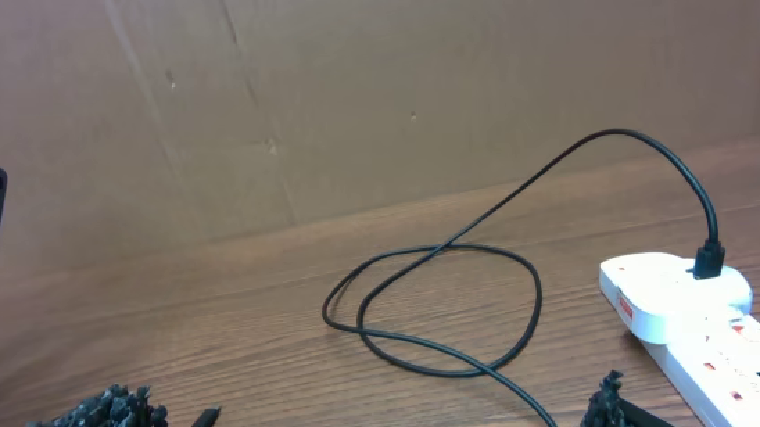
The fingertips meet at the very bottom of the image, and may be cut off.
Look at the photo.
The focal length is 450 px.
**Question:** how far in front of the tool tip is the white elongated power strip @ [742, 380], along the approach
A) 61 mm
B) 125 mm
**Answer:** B) 125 mm

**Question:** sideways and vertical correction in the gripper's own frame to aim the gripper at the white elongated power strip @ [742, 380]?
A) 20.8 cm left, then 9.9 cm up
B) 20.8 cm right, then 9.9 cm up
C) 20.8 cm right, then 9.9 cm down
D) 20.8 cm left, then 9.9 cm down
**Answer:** C) 20.8 cm right, then 9.9 cm down

